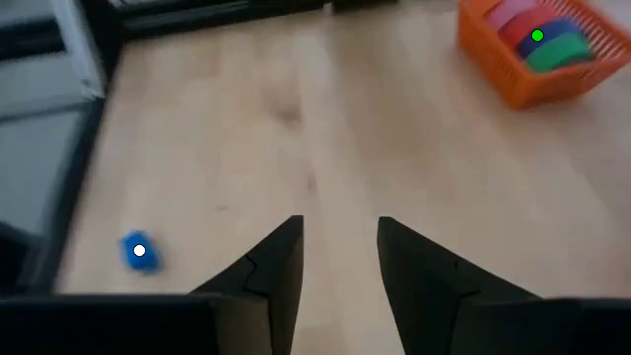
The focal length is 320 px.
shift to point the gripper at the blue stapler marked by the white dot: Left 15.3 cm / down 9.2 cm.
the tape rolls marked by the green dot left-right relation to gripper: Right.
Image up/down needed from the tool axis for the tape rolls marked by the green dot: Up.
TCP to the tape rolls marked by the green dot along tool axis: 23.4 cm.
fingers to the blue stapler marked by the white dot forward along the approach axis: 12.6 cm.
